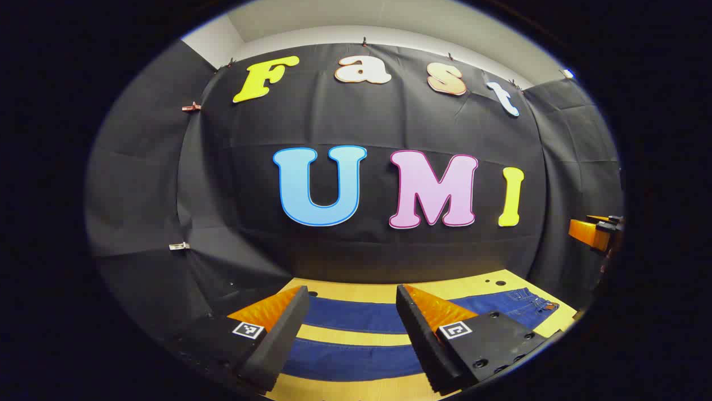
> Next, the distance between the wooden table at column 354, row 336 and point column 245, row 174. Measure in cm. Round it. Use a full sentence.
Between the wooden table at column 354, row 336 and point column 245, row 174, the distance is 75 cm.
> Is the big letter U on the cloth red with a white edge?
No, the U is blue.
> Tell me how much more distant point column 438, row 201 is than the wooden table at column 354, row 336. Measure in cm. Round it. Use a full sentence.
Point column 438, row 201 sits deeper in the scene than the wooden table at column 354, row 336, by 20 cm.
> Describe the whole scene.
The view is round and wide, with dark corners around it. A gripper with black and orange fingers reaches over a light wooden surface where dark blue pants are laid out. Behind it, a black cloth hangs with big colorful letters in two rows.
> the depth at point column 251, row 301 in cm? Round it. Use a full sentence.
Point column 251, row 301 is at a depth of 57 cm.
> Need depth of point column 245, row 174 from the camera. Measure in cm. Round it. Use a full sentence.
The distance between the lens and point column 245, row 174 is 61 cm.
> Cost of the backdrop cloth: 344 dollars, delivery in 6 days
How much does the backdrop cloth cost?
The backdrop cloth costs 344 dollars.
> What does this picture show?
A two-fingered gripper is held over a pair of dark blue pants on a light wooden table, with letters on a black cloth behind it.
